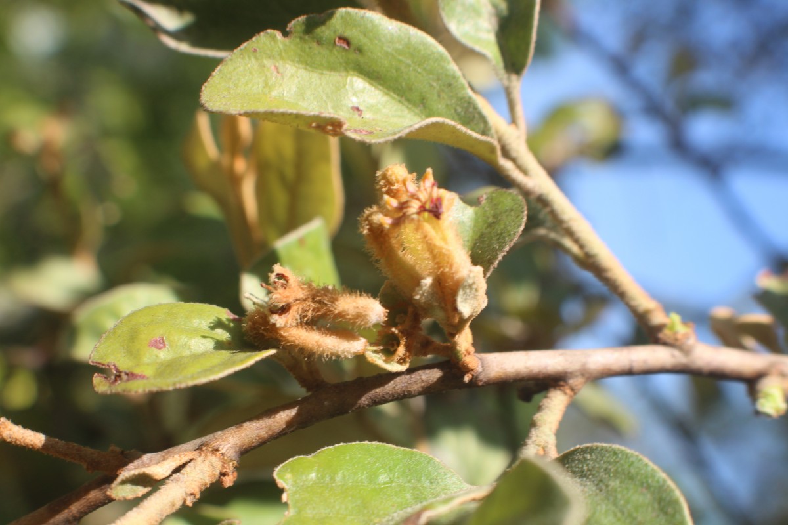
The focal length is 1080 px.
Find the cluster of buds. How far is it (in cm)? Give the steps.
Location: (425, 260)
Endpoints: (390, 166), (469, 378)
Apparent span = sqrt((469 - 390)**2 + (378 - 166)**2) = 226 px
True span ~ 2.3 cm
Depth = focal length * true span / apparent span = 1080 * 2.3 / 226 = 11.0 cm
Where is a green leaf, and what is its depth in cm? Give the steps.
Location: (352, 82)
Endpoints: (222, 63), (477, 103)
Apparent span = sqrt((477 - 222)**2 + (103 - 63)**2) = 258 px
True span ~ 2.7 cm
Depth = focal length * true span / apparent span = 1080 * 2.7 / 258 = 11.3 cm
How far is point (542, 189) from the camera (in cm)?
12.7
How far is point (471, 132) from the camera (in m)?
0.115
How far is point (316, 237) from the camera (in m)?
0.143
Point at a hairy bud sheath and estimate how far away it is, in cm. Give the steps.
Location: (311, 318)
Endpoints: (249, 312), (382, 321)
Apparent span = sqrt((382 - 249)**2 + (321 - 312)**2) = 133 px
True span ~ 1.3 cm
Depth = focal length * true span / apparent span = 1080 * 1.3 / 133 = 10.6 cm
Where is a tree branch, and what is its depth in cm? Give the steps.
Location: (578, 230)
Endpoints: (491, 115), (659, 340)
Apparent span = sqrt((659 - 491)**2 + (340 - 115)**2) = 281 px
True span ~ 3.4 cm
Depth = focal length * true span / apparent span = 1080 * 3.4 / 281 = 13.1 cm
